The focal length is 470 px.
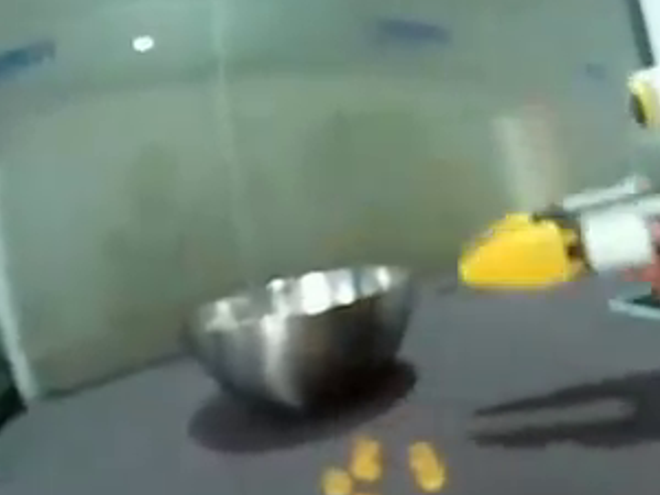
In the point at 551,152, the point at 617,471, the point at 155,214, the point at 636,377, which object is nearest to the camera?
the point at 617,471

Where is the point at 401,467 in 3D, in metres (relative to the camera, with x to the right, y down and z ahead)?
(0.037, 0.123, 0.239)

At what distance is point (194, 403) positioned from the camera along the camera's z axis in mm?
445

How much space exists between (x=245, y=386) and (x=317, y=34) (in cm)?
71.5

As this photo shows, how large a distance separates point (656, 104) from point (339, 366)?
25.9 cm

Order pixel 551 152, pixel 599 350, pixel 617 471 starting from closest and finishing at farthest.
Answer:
1. pixel 617 471
2. pixel 599 350
3. pixel 551 152

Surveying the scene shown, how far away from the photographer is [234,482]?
262 mm

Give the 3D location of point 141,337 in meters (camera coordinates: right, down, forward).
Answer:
(-0.312, 0.129, 0.710)

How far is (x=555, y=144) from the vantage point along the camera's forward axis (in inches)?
42.51

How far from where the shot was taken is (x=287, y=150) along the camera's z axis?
81.2 centimetres

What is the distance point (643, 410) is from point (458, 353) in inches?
8.25

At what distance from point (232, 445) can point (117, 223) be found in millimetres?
498

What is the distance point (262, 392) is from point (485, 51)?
0.967m

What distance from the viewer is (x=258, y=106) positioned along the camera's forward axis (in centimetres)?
79.1

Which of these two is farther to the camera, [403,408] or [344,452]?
[403,408]

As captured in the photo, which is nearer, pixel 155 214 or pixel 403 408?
pixel 403 408

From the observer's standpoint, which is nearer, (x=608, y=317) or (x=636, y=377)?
(x=636, y=377)

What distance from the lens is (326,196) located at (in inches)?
33.15

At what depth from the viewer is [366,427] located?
0.998ft

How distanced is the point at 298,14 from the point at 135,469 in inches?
31.07

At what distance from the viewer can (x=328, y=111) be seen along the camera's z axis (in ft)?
2.768

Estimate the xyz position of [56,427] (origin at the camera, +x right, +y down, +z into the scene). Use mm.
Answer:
(-342, 184, 459)

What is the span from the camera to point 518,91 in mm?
1035
